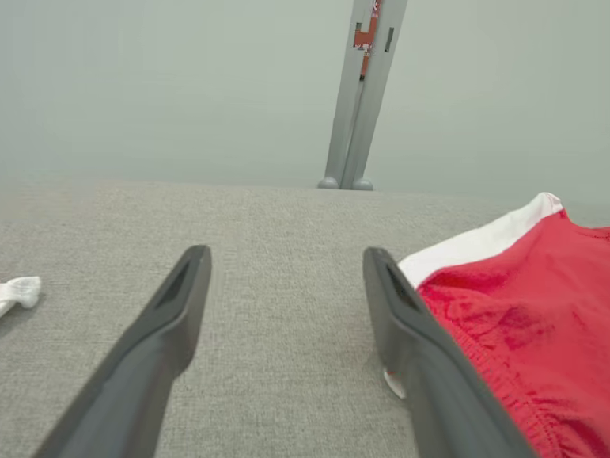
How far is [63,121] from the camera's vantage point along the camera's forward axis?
1.982ft

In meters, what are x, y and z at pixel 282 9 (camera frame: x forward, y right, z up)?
(0.574, -0.033, 0.325)

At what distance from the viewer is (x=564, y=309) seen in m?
0.22

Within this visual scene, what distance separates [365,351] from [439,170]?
61.0 centimetres

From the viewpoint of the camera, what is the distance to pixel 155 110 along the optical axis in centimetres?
62.1

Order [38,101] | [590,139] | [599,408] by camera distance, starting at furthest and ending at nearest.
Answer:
[590,139] > [38,101] > [599,408]

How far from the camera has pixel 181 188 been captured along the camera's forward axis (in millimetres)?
387

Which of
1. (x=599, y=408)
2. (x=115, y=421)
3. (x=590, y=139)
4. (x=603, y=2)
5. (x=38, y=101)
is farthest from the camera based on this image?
(x=590, y=139)

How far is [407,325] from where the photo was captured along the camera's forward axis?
0.267ft

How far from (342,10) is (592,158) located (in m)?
0.59

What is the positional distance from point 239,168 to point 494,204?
42.5 cm

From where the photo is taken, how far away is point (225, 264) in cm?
27.8

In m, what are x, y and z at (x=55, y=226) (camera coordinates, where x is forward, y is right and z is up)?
(0.297, -0.202, 0.002)

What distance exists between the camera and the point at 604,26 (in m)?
0.66

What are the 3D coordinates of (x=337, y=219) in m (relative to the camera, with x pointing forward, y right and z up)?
(0.357, 0.030, 0.008)

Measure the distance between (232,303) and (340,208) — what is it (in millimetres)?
171

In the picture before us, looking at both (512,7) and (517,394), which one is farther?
(512,7)

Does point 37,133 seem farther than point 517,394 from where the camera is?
Yes

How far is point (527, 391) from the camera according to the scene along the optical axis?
0.18 meters

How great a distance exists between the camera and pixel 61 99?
23.04 inches

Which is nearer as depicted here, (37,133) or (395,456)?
(395,456)

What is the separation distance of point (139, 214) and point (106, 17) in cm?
38.9

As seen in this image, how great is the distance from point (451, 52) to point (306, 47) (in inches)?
9.37
